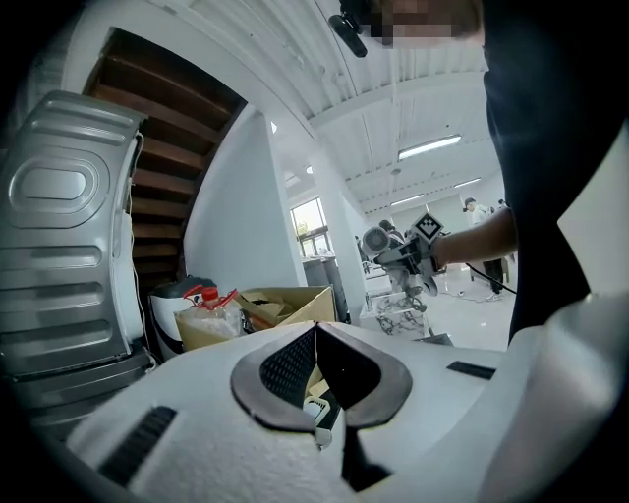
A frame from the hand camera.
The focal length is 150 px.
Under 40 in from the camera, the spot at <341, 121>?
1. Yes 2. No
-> 2
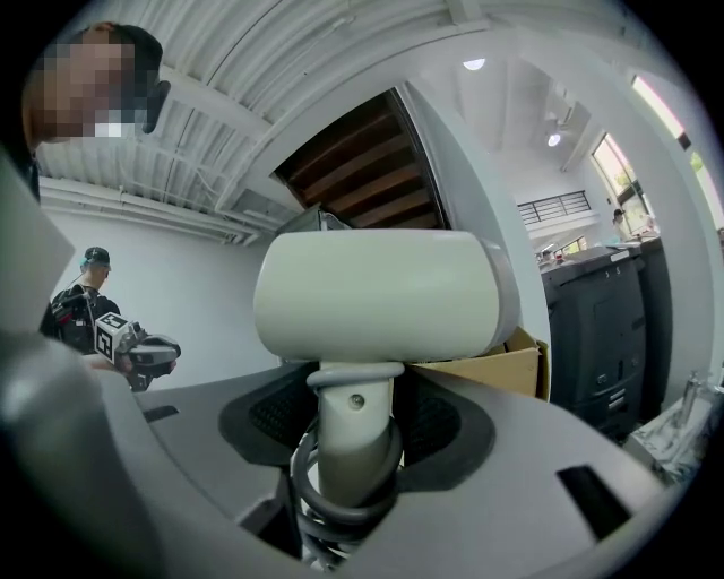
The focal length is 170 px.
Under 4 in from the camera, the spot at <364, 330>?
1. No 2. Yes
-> 2
